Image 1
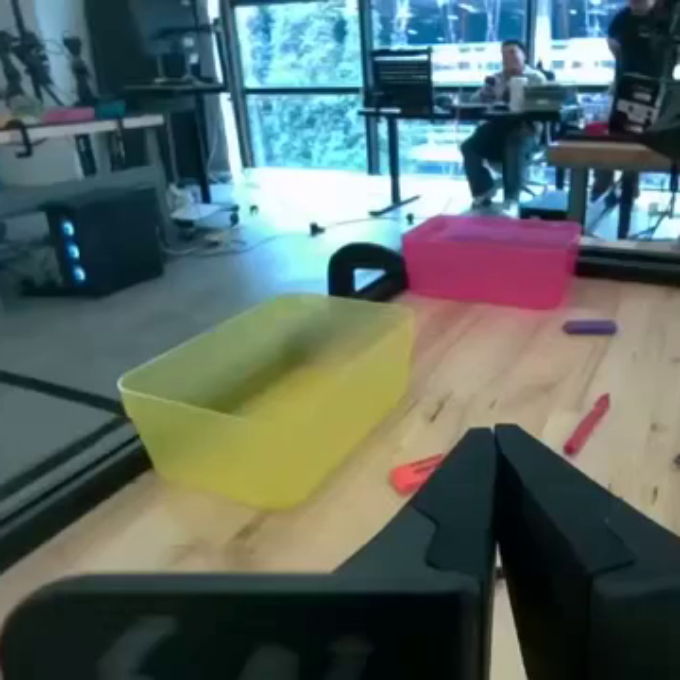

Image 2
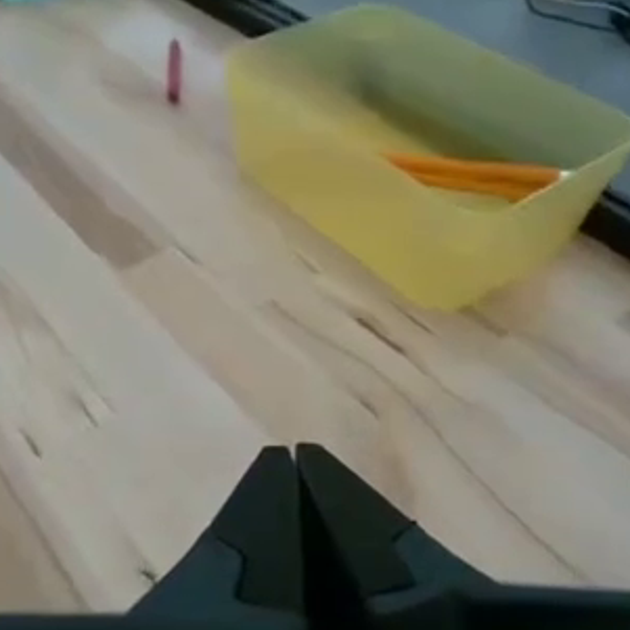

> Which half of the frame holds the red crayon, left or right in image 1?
right
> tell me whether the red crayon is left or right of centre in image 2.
left
